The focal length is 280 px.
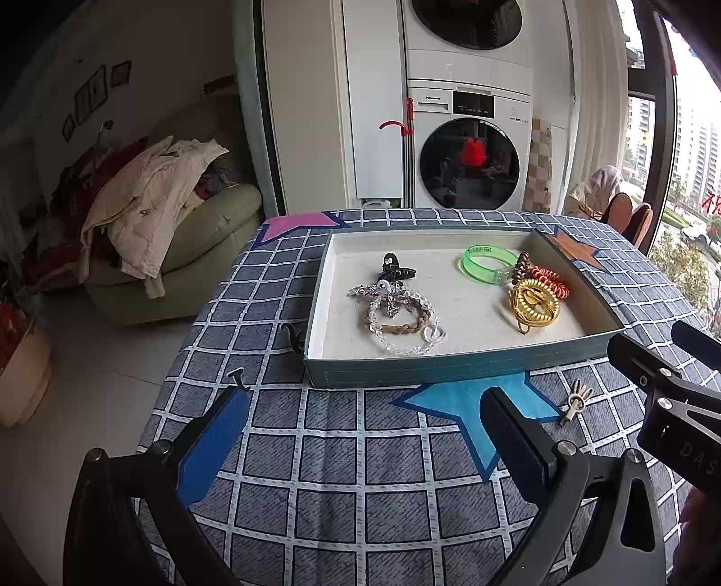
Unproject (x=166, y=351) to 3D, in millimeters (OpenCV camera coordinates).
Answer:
(-862, 188, 988)

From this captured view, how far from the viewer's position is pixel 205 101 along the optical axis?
3.316ft

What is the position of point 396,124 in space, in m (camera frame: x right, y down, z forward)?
(0.126, -0.708, 0.897)

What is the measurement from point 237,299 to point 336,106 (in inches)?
33.81

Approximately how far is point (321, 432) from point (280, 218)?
0.42 m

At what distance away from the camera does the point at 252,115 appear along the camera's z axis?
82.6 centimetres

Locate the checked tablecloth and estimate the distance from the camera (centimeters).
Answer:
[361, 473], 15.5 centimeters

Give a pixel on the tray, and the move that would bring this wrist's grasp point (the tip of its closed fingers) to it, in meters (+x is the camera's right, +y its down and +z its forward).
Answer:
[451,372], offset (0.065, 0.013, 0.065)

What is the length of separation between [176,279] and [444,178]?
1234mm

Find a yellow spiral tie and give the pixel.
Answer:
(536, 307)

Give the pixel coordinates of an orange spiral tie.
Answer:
(550, 282)

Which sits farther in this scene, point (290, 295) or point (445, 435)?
point (290, 295)

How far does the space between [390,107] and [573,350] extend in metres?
1.26

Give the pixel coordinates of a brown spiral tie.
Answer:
(522, 266)

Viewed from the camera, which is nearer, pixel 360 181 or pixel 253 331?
pixel 253 331

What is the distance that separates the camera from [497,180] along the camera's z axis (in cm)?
114.4

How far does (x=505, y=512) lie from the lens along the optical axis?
4.77 inches

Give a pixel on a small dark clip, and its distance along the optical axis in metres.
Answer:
[292,338], 0.253 metres

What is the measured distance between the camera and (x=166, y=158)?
0.80 meters

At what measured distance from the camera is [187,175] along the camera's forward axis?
31.58 inches

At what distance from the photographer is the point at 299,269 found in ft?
1.14

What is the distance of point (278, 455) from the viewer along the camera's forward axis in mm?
167

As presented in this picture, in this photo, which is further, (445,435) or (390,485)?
(445,435)
